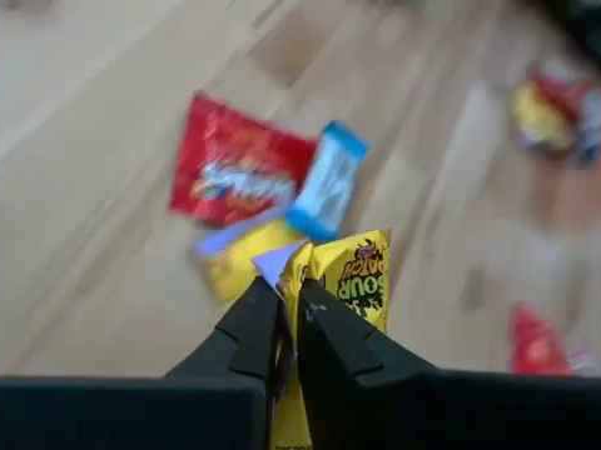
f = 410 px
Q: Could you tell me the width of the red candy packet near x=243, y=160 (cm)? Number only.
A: 7.1
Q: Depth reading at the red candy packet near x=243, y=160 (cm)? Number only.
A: 23.4
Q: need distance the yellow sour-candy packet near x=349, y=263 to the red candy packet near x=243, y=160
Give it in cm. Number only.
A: 12.6
